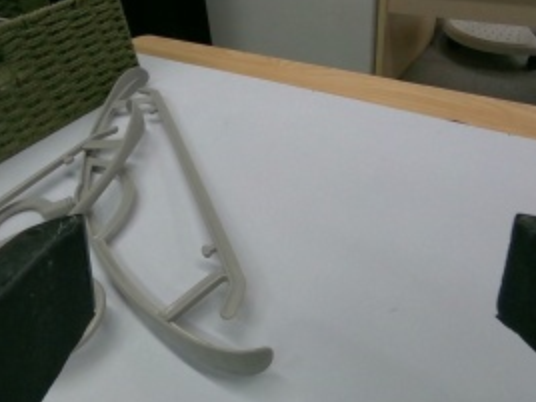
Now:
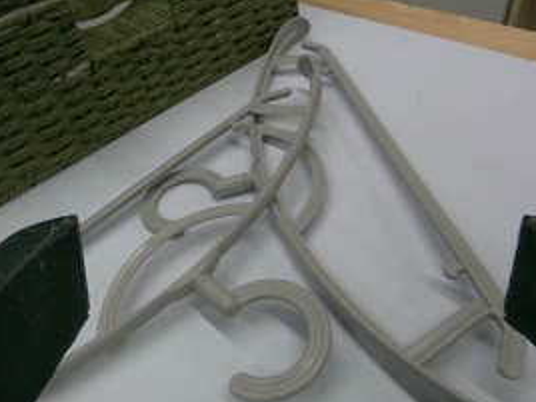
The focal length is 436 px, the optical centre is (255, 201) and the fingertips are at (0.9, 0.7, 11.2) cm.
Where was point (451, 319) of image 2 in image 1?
[198, 284]
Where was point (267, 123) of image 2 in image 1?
[99, 156]
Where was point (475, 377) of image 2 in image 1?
[216, 325]
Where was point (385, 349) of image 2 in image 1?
[147, 314]
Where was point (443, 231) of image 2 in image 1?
[212, 224]
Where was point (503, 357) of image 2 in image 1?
[224, 304]
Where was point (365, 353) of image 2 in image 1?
[140, 322]
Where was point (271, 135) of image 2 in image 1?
[98, 165]
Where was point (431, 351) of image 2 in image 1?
[177, 309]
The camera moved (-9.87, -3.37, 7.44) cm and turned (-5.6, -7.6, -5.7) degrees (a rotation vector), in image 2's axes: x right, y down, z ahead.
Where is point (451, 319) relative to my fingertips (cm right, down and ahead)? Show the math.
Match in image 1: (198, 284)
Lens distortion: small
With the camera's turn undone = (198, 284) rotated by (5.6, 7.6, 5.7) degrees = (251, 237)
Shift in x = 251 − 451 = -200 px
Pixels from centre = 251 − 255 = -4 px
Depth = (focal length × move right − pixels from centre × move ahead) ÷ shift = (436 × (-9.87) − (-4) × 7.44) ÷ (-200) = (-4303.32 − (-29.76)) ÷ (-200) = -4273.56 ÷ (-200) = 21.4 cm
Right of the camera = (x − centre x) × depth ÷ focal length = (451 − 255) × 21.4 ÷ 436 = 9.6 cm
Down from the camera = (y − centre y) × depth ÷ focal length = (319 − 201) × 21.4 ÷ 436 = 5.8 cm
From the fingertips = (right, down, depth) − fingertips = (9.6, 5.8, 21.4) − (0.9, 0.7, 11.2) = (8.7, 5.1, 10.2) cm
Between the fingers? no
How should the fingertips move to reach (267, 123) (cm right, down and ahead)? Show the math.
Match in image 1: (99, 156)
Lens distortion: small
With the camera's turn undone = (99, 156) rotated by (5.6, 7.6, 5.7) degrees = (167, 103)
Shift in x = 167 − 267 = -100 px
Pixels from centre = 167 − 255 = -88 px
Depth = (focal length × move right − pixels from centre × move ahead) ÷ shift = (436 × (-9.87) − (-88) × 7.44) ÷ (-100) = (-4303.32 − (-654.72)) ÷ (-100) = -3648.6 ÷ (-100) = 36.5 cm
Right of the camera = (x − centre x) × depth ÷ focal length = (267 − 255) × 36.5 ÷ 436 = 1.0 cm
Down from the camera = (y − centre y) × depth ÷ focal length = (123 − 201) × 36.5 ÷ 436 = -6.5 cm
From the fingertips = (right, down, depth) − fingertips = (1.0, -6.5, 36.5) − (0.9, 0.7, 11.2) = (0.1, -7.2, 25.3) cm
Between the fingers? no
